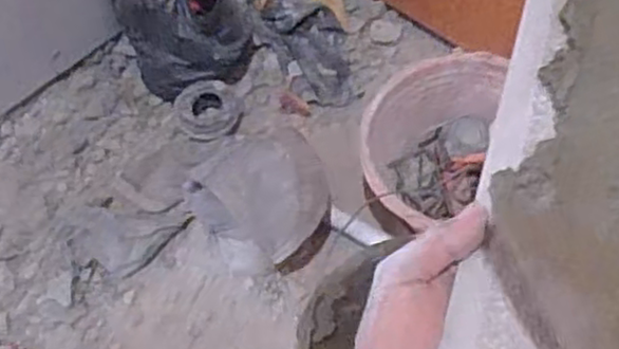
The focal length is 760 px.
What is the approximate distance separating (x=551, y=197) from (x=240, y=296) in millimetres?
602

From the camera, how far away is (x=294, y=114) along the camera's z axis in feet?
3.57

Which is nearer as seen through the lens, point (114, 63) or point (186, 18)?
point (186, 18)

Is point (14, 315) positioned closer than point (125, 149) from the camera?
Yes

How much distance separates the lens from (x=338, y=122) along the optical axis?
3.603 ft

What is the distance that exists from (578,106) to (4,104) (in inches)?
34.11

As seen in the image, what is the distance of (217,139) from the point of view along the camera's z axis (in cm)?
105.5

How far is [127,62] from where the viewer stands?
3.787 feet

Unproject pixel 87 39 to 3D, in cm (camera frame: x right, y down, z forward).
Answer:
(-32.7, -19.8, 111.0)

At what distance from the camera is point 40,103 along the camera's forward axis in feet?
3.65

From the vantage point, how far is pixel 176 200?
39.78 inches

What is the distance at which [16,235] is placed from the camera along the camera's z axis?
1.00 metres

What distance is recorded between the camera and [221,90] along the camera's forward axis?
1066 millimetres

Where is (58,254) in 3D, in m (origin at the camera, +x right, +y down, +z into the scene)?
(-0.323, 0.103, 0.973)

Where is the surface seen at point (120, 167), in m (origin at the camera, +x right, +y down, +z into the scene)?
(-0.261, -0.010, 1.048)

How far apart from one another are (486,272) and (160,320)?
0.62 m

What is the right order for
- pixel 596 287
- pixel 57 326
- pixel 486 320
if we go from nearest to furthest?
pixel 596 287, pixel 486 320, pixel 57 326

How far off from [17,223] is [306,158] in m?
0.42

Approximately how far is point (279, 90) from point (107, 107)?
25.5 centimetres

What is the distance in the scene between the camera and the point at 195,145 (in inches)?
41.53

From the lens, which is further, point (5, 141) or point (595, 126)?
point (5, 141)

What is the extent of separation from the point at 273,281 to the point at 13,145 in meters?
0.44

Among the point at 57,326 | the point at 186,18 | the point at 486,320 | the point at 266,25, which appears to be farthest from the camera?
the point at 266,25
